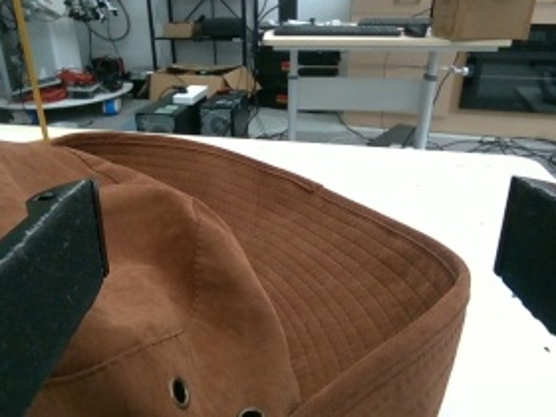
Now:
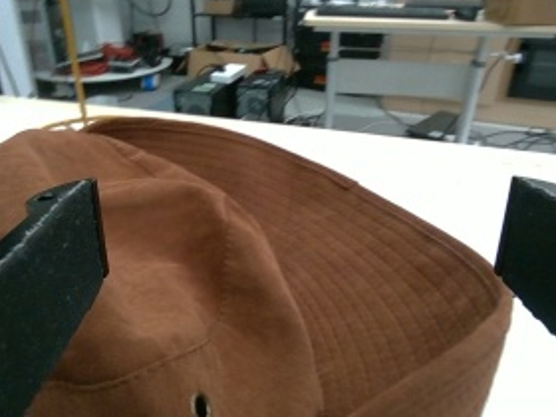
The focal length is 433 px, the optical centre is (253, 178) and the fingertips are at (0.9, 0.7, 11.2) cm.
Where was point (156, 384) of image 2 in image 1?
[134, 369]
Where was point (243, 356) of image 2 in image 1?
[218, 348]
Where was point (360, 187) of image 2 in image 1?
[324, 189]
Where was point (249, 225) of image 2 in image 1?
[218, 224]
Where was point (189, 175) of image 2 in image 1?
[157, 182]
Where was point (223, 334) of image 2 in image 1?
[197, 329]
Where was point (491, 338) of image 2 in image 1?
[451, 310]
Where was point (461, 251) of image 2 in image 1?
[422, 241]
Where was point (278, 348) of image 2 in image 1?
[252, 338]
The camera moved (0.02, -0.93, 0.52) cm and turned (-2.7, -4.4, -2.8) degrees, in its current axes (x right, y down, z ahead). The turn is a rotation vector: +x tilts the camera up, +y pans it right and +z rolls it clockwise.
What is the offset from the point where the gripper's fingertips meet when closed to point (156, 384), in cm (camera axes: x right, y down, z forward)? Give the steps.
In image 1: (134, 369)
Lens distortion: small
Corrected for the turn = (134, 369) rotated by (2.7, 4.4, 2.8) degrees = (163, 337)
Disparity in y = 337 - 384 = -47 px
Pixels from centre = 337 - 178 = 159 px
Depth = (focal length × move down - pixels from centre × move ahead) / disparity = (433 × (-0.93) - 159 × 0.52) / (-47) = (-402.69 - 82.68) / (-47) = -485.37 / (-47) = 10.3 cm
Right of the camera = (x - centre x) × depth / focal length = (156 - 253) × 10.3 / 433 = -2.3 cm
Down from the camera = (y - centre y) × depth / focal length = (384 - 178) × 10.3 / 433 = 4.9 cm
From the fingertips = (right, down, depth) - fingertips = (-2.3, 4.9, 10.3) - (0.9, 0.7, 11.2) = (-3.2, 4.2, -0.9) cm
Between the fingers? no
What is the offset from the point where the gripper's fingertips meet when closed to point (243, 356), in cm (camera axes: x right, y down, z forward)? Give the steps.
In image 1: (218, 348)
Lens distortion: small
Corrected for the turn = (218, 348) rotated by (2.7, 4.4, 2.8) degrees = (244, 323)
Disparity in y = 323 - 356 = -33 px
Pixels from centre = 323 - 178 = 145 px
Depth = (focal length × move down - pixels from centre × move ahead) / disparity = (433 × (-0.93) - 145 × 0.52) / (-33) = (-402.69 - 75.4) / (-33) = -478.09 / (-33) = 14.5 cm
Right of the camera = (x - centre x) × depth / focal length = (243 - 253) × 14.5 / 433 = -0.3 cm
Down from the camera = (y - centre y) × depth / focal length = (356 - 178) × 14.5 / 433 = 6.0 cm
From the fingertips = (right, down, depth) - fingertips = (-0.3, 6.0, 14.5) - (0.9, 0.7, 11.2) = (-1.2, 5.3, 3.3) cm
Between the fingers? no
